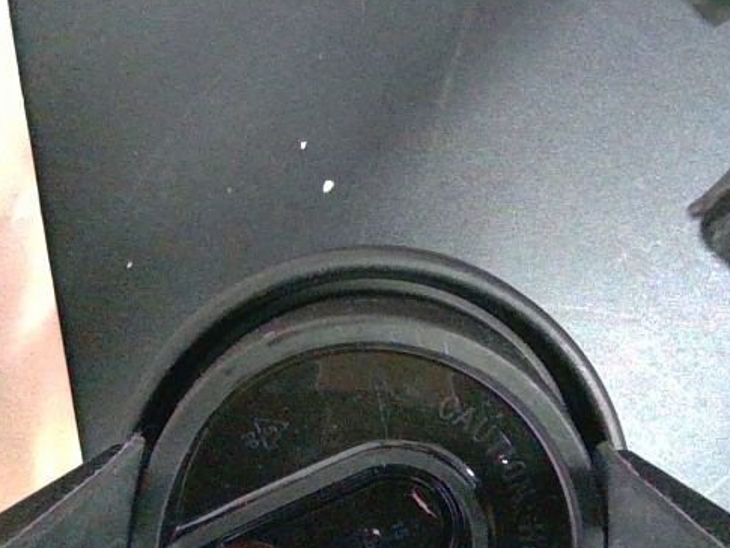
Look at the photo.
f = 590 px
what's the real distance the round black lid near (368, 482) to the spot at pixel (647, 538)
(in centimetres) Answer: 3.8 centimetres
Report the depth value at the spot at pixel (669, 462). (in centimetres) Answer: 20.6 centimetres
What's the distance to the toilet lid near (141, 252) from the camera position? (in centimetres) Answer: Not visible
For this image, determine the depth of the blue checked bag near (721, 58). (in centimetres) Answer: Not found
